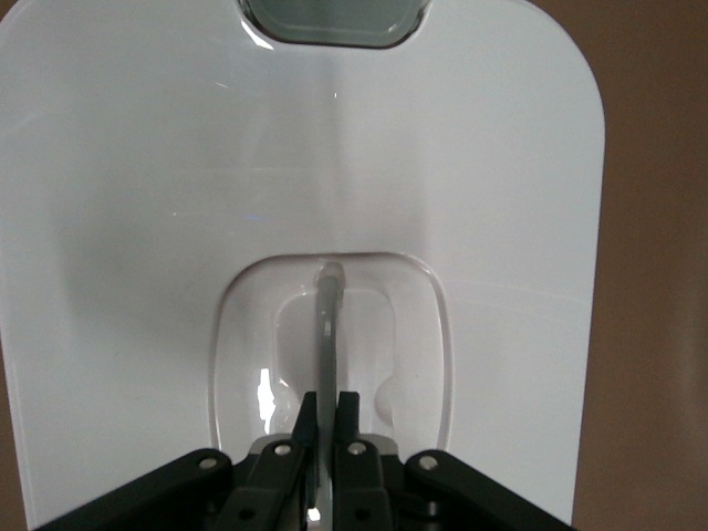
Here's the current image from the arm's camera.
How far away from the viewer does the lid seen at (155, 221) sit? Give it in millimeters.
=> Roughly 156 millimeters.
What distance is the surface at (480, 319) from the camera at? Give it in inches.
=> Close to 6.8 inches.
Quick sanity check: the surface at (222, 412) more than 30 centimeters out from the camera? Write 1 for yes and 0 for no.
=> 0
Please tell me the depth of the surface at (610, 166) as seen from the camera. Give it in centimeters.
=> Looks like 38.5 centimeters.
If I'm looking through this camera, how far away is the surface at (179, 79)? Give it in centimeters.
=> Approximately 14.6 centimeters.
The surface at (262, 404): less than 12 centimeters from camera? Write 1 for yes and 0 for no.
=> 0
